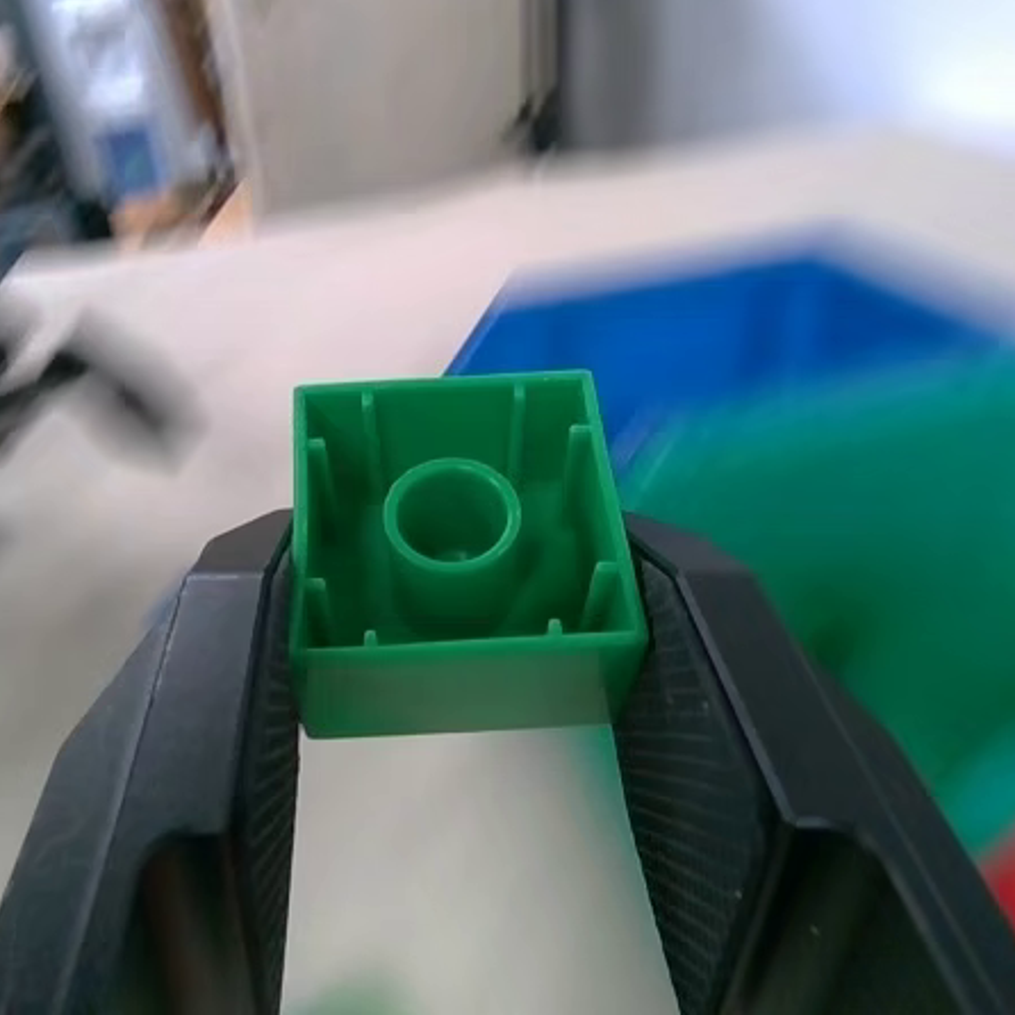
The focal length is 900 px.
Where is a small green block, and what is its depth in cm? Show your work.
Pixel: (458, 586)
Edge pixels: (456, 379), (473, 731)
Apparent span = sqrt((473 - 456)^2 + (731 - 379)^2) = 352 px
Actual span: about 3.6 cm
Depth = focal length * actual span / apparent span = 900 * 3.6 / 352 = 9.2 cm
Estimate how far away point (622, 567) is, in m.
0.081
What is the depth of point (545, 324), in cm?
32.8
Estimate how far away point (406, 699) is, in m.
0.086
